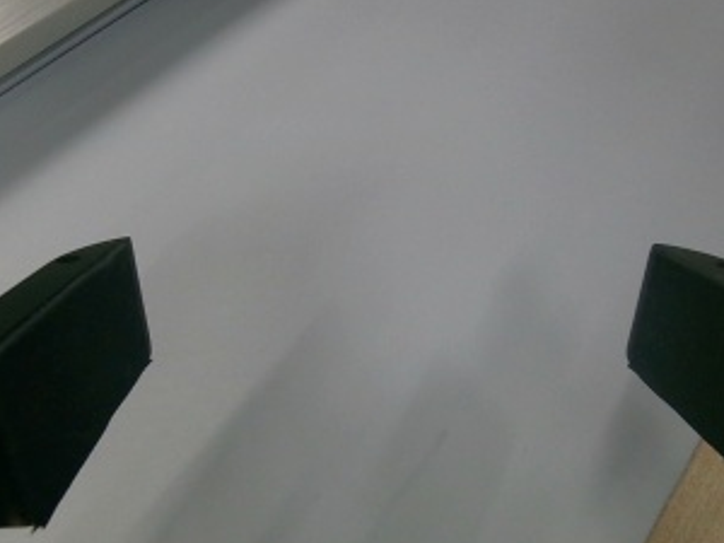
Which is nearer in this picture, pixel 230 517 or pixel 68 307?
pixel 68 307

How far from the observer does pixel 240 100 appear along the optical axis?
0.182 m

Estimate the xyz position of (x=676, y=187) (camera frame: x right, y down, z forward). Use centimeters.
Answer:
(9.4, -2.5, 15.7)

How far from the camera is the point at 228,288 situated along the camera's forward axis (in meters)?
0.145

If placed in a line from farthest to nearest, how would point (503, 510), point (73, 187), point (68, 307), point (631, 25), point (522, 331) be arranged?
point (631, 25)
point (73, 187)
point (522, 331)
point (503, 510)
point (68, 307)

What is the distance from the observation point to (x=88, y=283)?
0.254ft

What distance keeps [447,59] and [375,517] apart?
152 millimetres

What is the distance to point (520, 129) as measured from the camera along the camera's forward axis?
171mm

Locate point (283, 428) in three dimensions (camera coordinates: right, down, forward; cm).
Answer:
(-1.9, 3.8, 12.5)

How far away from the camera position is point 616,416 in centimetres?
12.4

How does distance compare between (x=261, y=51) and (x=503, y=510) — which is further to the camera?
(x=261, y=51)

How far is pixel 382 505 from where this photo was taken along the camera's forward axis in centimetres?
11.6

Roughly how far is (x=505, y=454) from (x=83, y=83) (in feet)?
0.619

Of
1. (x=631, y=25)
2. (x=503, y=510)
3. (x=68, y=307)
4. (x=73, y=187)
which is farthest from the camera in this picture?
(x=631, y=25)

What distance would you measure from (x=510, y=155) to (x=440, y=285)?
52 mm

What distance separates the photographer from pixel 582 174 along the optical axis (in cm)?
16.0

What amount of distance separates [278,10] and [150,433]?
0.165m

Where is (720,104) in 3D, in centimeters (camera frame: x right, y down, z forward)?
(11.7, -5.4, 17.2)

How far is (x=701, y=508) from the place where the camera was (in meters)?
0.125

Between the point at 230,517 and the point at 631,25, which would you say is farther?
the point at 631,25

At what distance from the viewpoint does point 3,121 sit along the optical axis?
18.1 centimetres

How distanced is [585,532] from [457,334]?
0.170 feet

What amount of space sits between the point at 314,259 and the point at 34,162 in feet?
0.339
